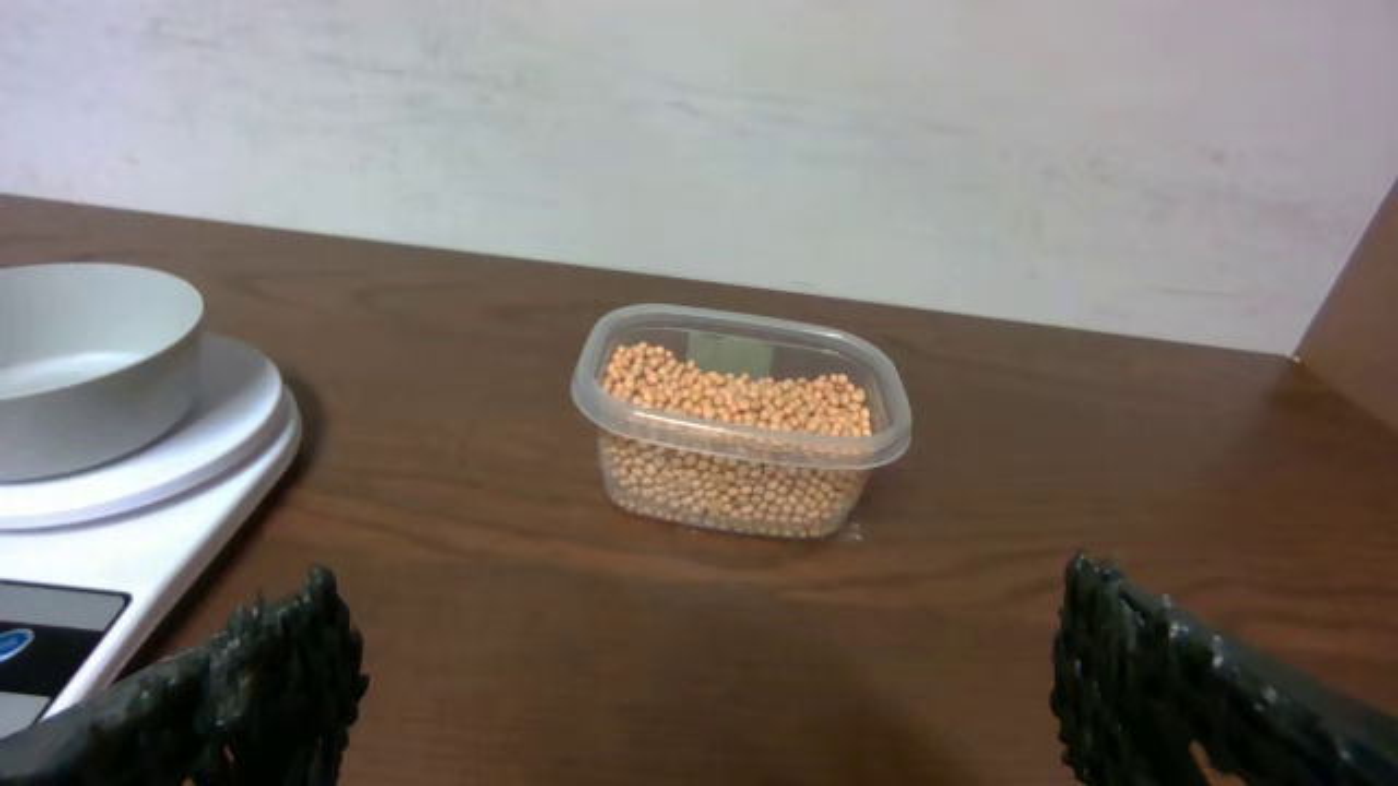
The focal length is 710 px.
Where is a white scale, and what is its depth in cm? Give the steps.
Position in the image: (114, 531)
Edges: (52, 479), (187, 590)
Size in the image = √((187 - 52)² + (590 - 479)²) = 175 px
Real size ≈ 6.8 cm
Distance = focal length · real size / size in the image = 710 · 6.8 / 175 = 27.6 cm
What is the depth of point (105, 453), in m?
0.274
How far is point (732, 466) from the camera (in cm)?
31.8
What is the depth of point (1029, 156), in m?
0.560
